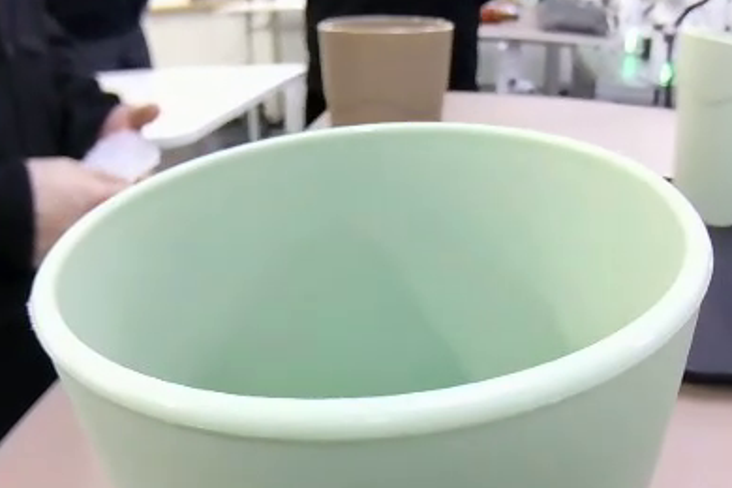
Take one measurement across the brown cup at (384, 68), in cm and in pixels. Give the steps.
Real size ≈ 8.1 cm
Endpoints: (321, 72), (448, 66)
Size in pixels = √((448 - 321)² + (72 - 66)²) = 127 px
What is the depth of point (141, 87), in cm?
118.7
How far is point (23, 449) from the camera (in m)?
0.306
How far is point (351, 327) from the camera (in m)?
0.123
